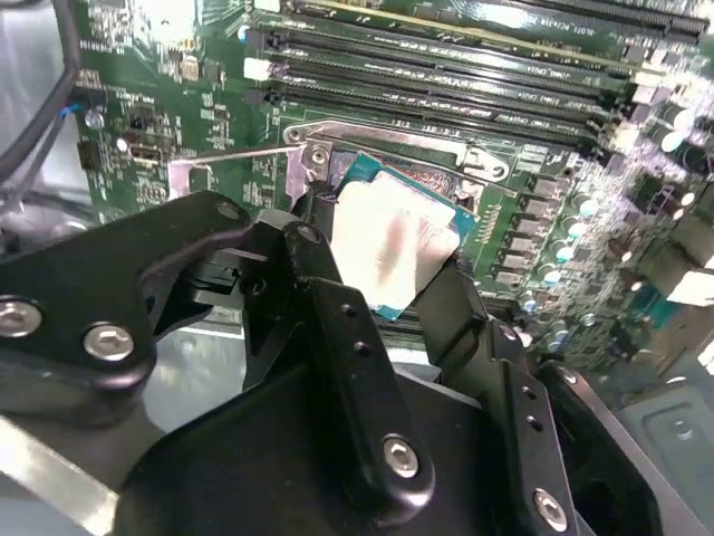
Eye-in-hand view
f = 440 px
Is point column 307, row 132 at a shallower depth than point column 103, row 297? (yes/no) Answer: No.
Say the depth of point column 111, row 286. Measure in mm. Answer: 68 mm.
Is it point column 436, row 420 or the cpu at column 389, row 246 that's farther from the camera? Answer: The cpu at column 389, row 246.
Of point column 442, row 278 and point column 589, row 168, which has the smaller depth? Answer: Point column 442, row 278.
